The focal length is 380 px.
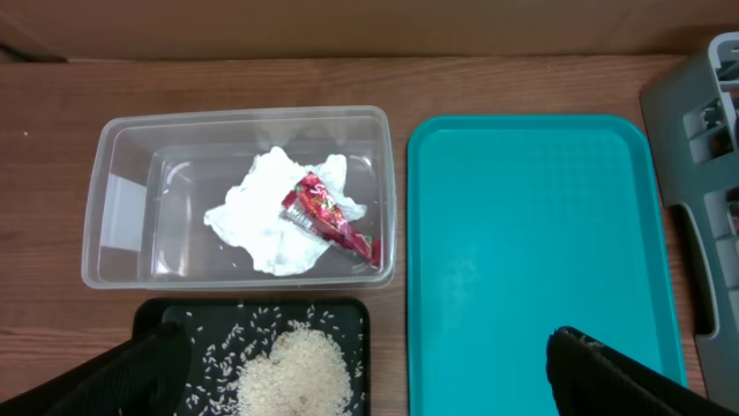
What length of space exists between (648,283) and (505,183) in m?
0.205

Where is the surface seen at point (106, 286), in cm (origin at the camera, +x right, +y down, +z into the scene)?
(-26.4, 7.7, 37.1)

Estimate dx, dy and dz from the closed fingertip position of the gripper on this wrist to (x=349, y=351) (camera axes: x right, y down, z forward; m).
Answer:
(-0.025, 0.135, 0.347)

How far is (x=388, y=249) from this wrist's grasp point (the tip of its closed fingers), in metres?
0.285

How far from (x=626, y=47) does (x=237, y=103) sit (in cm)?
54.0

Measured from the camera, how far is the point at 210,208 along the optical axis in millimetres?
487

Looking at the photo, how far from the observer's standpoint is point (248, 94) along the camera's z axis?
0.527m

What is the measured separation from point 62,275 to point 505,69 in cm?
64.8

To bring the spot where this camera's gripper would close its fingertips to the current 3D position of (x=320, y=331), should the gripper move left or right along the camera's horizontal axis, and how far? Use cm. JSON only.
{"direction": "left", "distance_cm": 5.9}

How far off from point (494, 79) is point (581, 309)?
31.7cm

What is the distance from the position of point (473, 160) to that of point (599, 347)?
429 mm

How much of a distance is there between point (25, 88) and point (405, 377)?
2.189ft

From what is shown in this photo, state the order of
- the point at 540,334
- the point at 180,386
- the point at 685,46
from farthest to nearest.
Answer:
the point at 685,46 > the point at 540,334 > the point at 180,386

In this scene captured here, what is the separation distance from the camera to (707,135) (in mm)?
410

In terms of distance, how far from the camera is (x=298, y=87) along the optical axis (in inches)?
20.72

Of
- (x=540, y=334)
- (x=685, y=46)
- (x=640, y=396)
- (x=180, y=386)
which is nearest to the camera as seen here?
(x=640, y=396)

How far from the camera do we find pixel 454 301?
450 mm

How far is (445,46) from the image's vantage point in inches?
20.01

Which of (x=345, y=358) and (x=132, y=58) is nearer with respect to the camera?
(x=345, y=358)

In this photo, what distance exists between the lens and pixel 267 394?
432 mm

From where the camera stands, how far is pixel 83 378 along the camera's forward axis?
0.063 m

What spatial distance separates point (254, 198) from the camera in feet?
1.508

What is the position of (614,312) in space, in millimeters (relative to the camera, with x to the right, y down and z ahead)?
(288, 123, 440)

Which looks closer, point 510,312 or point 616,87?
point 510,312

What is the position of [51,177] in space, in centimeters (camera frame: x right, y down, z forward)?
(-43.9, -4.3, 51.0)

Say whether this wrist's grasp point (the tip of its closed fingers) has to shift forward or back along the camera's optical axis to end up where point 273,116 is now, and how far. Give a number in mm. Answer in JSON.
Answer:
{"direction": "forward", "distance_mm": 315}
